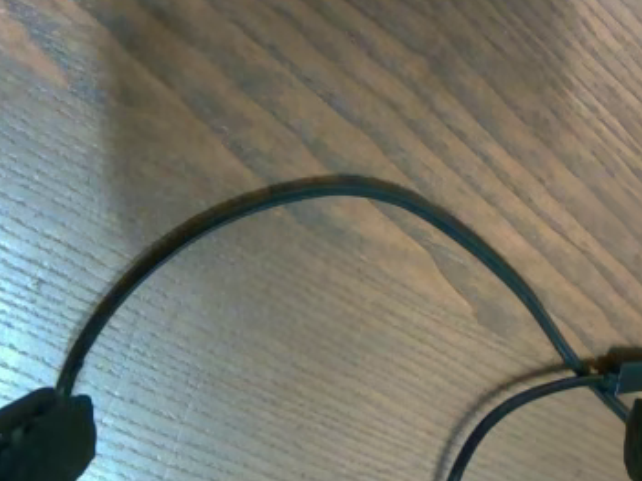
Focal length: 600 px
In three-dimensional space, how far apart are the point at (194,381) and the plug at (635,370) in m?
Around 0.189 m
The plug at (635,370) — depth in m?
Around 0.256 m
Estimate how far from the lens the point at (324,19) is. (Unit: m)
Around 0.188 m
Distance from camera: which is greater, the point at (79,21) or the point at (405,68)?
The point at (405,68)
What distance separates the point at (181,128) from the camera in m?
Around 0.183 m
Between the point at (194,381) and the point at (513,370), which is nearer the lens?
The point at (194,381)
